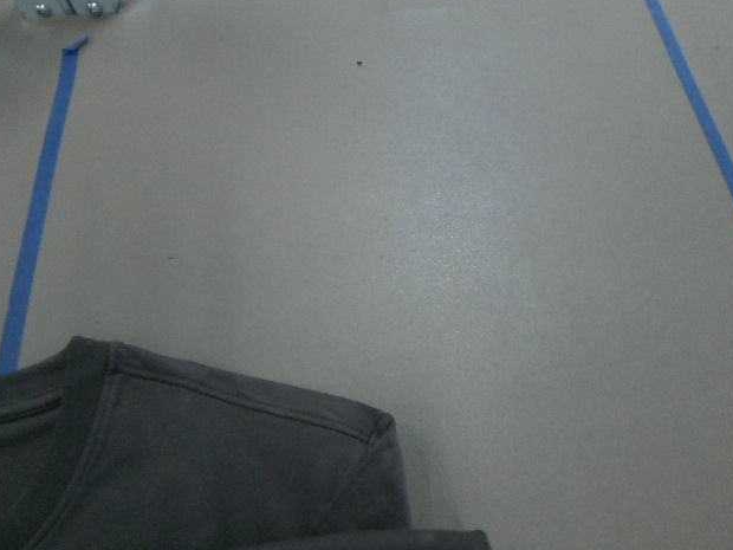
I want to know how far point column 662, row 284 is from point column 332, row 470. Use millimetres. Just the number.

198

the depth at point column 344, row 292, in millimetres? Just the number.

285

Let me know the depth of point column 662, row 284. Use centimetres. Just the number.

29.2

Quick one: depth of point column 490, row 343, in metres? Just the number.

0.274

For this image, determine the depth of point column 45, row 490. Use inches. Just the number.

9.4

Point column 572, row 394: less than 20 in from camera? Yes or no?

yes

